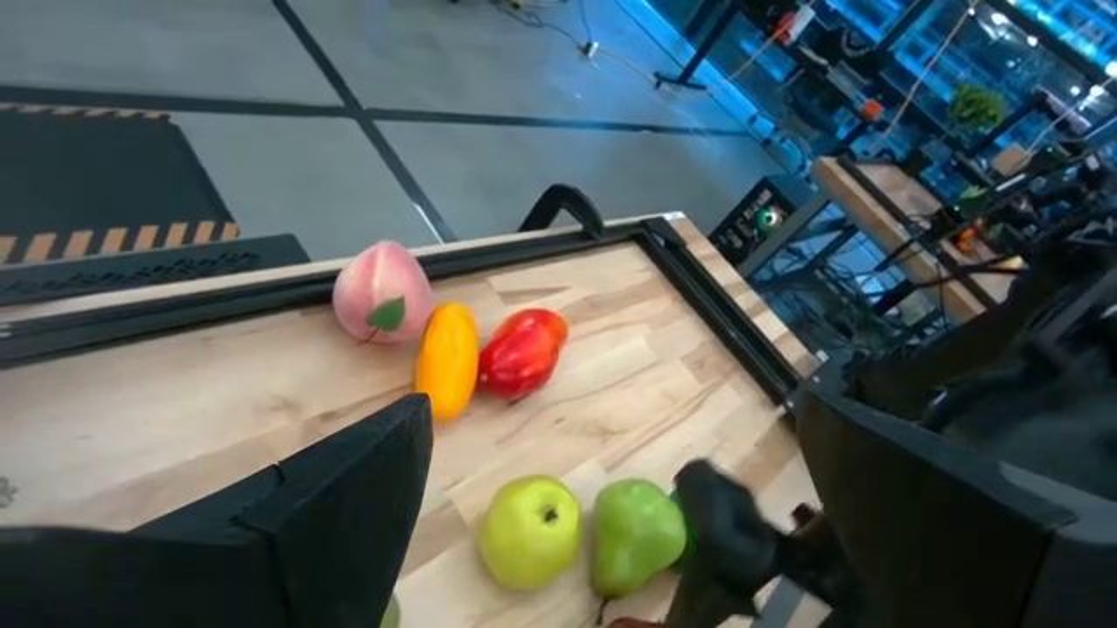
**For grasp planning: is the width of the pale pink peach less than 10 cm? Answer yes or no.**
yes

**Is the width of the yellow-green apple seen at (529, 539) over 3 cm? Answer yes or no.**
yes

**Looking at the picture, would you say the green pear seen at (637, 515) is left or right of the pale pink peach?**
right

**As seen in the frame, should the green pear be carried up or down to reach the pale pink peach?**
up

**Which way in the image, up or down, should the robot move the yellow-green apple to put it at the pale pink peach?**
up

